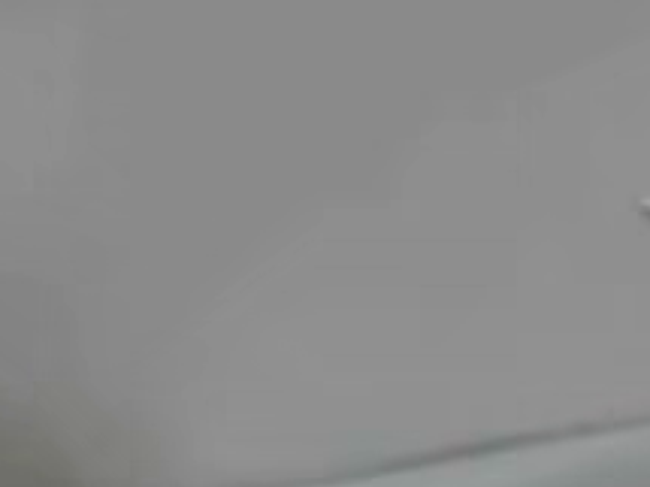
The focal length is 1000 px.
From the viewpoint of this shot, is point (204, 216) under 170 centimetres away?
Yes

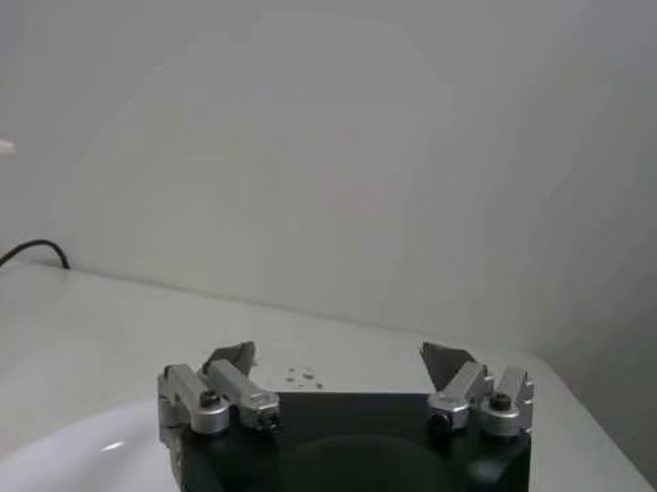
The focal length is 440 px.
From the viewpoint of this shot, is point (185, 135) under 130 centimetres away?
Yes

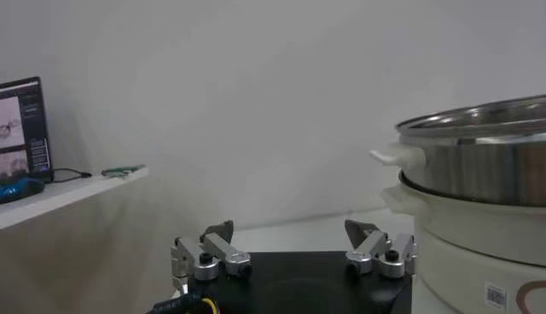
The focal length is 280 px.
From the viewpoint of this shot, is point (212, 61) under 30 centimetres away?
No

